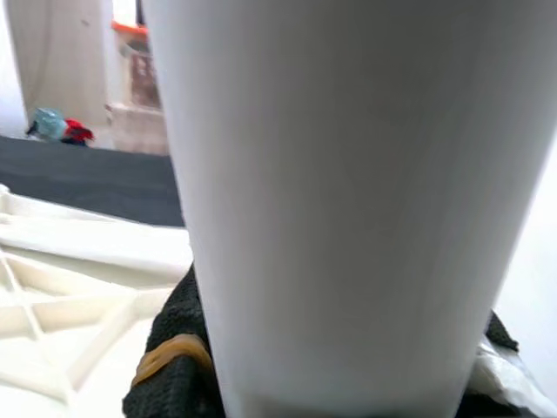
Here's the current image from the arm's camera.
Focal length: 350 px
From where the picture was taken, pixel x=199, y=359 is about 0.07 meters away.
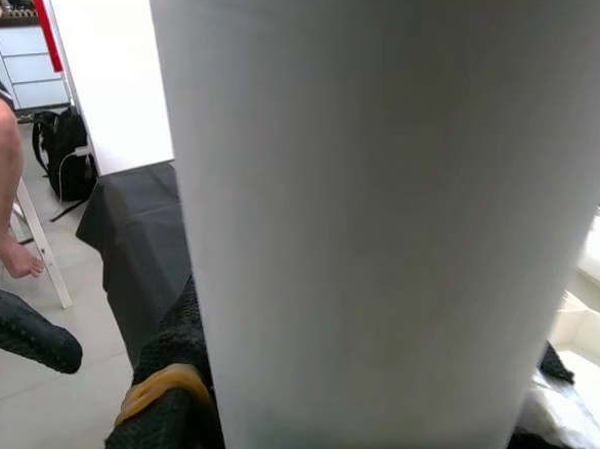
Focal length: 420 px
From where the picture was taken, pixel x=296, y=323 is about 0.05 meters away.
